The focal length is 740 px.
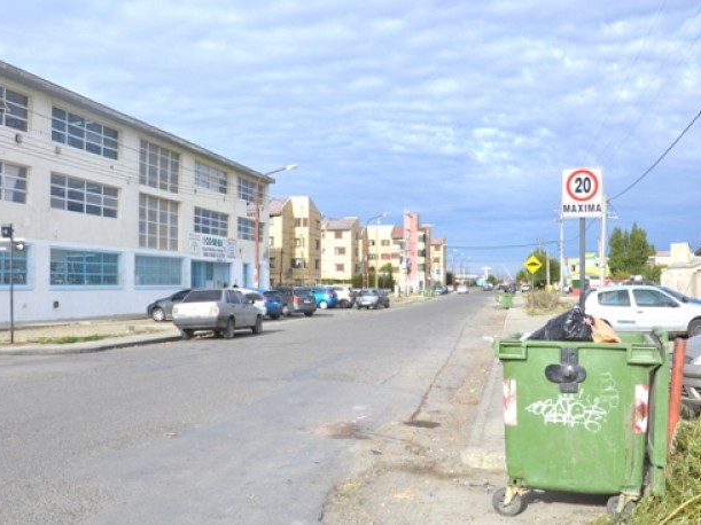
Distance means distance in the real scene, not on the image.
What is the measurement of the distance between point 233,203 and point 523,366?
4809 centimetres

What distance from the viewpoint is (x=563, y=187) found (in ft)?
32.2

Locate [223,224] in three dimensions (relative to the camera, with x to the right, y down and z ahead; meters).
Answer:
(-8.78, -2.65, 51.06)

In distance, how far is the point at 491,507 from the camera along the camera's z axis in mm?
5583

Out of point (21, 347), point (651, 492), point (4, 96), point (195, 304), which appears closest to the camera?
point (651, 492)

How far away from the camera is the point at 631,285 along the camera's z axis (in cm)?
1954

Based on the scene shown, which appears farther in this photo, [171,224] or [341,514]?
[171,224]

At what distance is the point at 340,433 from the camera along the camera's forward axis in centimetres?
834

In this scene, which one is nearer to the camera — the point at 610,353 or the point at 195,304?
the point at 610,353

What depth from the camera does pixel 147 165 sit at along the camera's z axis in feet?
135

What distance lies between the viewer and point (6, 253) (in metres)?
29.0

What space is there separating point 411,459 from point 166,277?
37531 mm

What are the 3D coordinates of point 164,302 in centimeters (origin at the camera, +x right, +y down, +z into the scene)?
(-829, 177, 3306)

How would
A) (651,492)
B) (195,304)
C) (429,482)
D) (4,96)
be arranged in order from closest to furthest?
(651,492) < (429,482) < (195,304) < (4,96)

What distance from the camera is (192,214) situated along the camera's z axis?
4616cm

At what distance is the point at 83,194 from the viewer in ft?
115

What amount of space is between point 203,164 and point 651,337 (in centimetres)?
4464

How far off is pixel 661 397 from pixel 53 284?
31.0 m

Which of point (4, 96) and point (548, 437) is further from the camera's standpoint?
point (4, 96)

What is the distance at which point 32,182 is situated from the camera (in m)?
31.0

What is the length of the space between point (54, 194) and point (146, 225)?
27.2 feet

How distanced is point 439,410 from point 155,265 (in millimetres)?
33678

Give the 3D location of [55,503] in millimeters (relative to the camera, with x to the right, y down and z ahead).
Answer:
(-2187, 1791, 5500)
